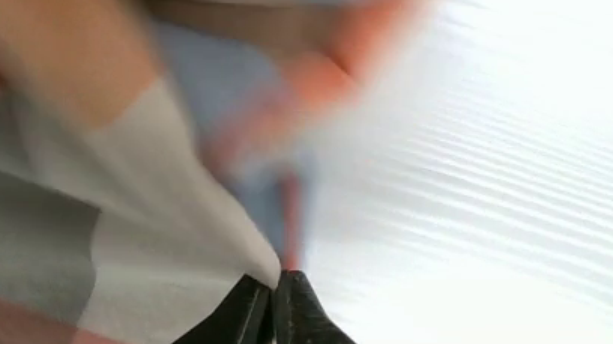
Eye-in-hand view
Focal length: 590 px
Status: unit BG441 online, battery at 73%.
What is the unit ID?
The unit ID is BG441.
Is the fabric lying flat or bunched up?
The fabric is bunched up rather than lying flat.
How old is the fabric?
I can't tell the fabric's age from this photo.
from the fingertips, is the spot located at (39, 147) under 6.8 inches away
yes
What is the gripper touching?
It appears to be touching the edge of a piece of fabric with grey, white and orange areas.
